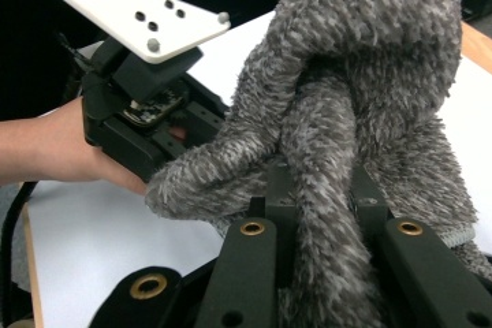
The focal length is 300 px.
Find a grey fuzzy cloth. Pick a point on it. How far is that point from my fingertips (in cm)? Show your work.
Where the fingertips would meet: pixel (312, 181), depth ≈ 11.2 cm
Grey fuzzy cloth: pixel (346, 77), depth ≈ 10.7 cm
Ahead = object depth - fingertip depth = 10.7 - 11.2 = -0.5 cm
Right of the fingertips ≈ 1.2 cm
Down from the fingertips ≈ -3.8 cm
Distance = √(ahead² + right² + down²) = √((-0.5)² + 1.2² + (-3.8)²) = 4.0 cm
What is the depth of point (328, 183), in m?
0.082
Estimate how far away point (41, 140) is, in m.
0.197
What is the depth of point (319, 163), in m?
0.086
